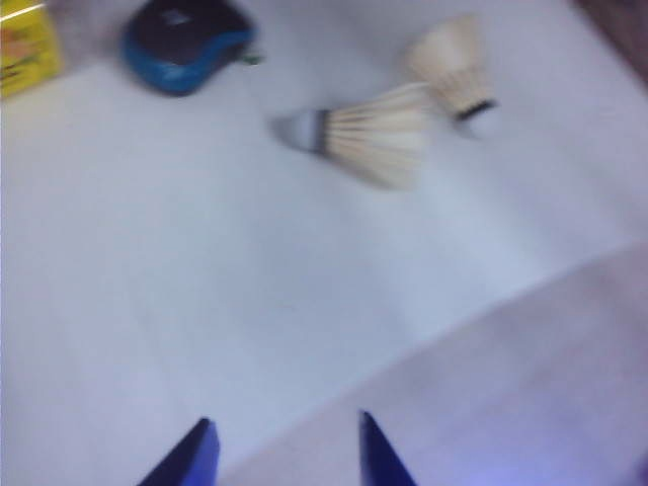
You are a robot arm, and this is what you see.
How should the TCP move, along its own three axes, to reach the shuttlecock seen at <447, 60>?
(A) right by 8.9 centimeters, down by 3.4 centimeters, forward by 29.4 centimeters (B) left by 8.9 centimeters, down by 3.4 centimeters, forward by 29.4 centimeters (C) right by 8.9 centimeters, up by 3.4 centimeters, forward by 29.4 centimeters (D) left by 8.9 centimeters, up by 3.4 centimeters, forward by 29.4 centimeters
(C)
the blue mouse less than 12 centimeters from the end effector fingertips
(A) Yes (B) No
(B)
